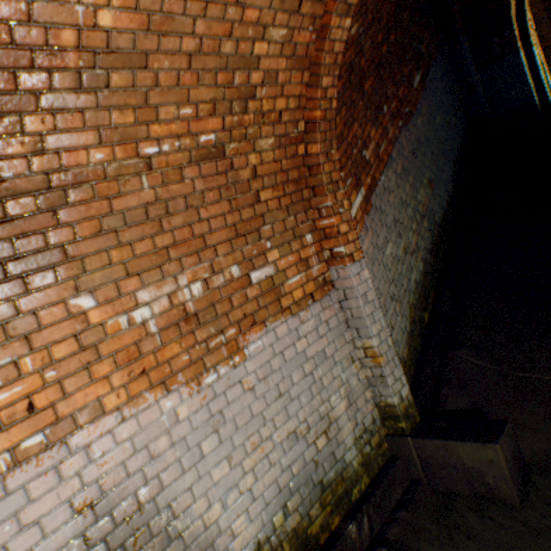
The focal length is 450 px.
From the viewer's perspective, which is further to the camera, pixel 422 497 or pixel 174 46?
pixel 422 497

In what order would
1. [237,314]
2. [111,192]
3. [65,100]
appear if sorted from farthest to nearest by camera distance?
[237,314], [111,192], [65,100]

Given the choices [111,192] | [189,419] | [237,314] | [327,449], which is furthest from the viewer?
[327,449]

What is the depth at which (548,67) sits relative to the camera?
1417 centimetres

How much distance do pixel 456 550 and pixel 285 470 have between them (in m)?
1.44

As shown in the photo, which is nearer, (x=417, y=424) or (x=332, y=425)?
(x=332, y=425)

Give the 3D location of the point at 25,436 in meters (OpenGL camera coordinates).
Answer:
(-1.19, -0.76, -2.06)

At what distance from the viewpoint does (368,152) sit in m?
4.85

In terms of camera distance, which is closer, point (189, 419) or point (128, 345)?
point (128, 345)

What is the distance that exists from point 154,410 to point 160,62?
1967 mm

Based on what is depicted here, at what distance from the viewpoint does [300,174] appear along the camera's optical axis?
3.77 metres

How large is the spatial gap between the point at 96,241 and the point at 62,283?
29 cm

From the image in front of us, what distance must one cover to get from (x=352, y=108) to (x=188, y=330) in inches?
120

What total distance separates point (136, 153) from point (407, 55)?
491 centimetres

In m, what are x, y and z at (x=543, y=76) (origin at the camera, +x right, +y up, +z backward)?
(6.31, 4.76, -11.10)

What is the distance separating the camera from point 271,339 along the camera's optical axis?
11.0ft

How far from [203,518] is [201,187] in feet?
6.71

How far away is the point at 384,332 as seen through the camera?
4.07 m

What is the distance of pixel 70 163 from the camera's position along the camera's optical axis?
219 cm

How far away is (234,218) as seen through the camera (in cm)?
319

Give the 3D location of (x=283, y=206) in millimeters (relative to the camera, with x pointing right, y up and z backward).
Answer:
(54, 561, -3612)

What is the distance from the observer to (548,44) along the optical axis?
14.0 meters

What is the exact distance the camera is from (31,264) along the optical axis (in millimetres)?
2116
